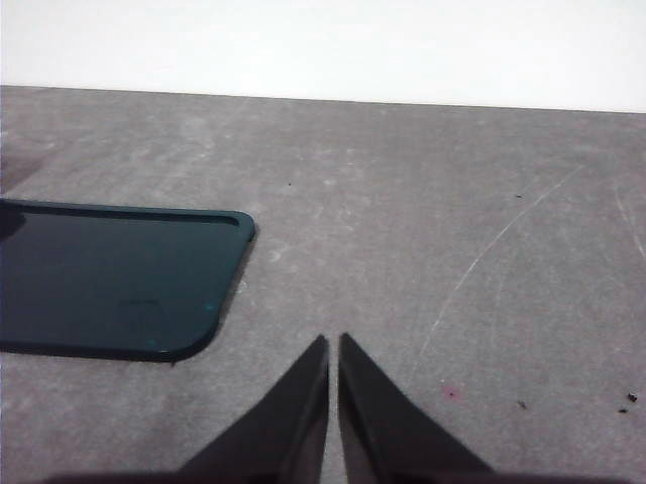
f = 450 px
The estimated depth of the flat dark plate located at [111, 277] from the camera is 32 centimetres.
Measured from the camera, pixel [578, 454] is 22 centimetres away.
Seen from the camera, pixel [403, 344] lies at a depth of 28 centimetres.
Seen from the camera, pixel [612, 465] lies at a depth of 22 centimetres.
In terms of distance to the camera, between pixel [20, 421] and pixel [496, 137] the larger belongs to pixel [496, 137].
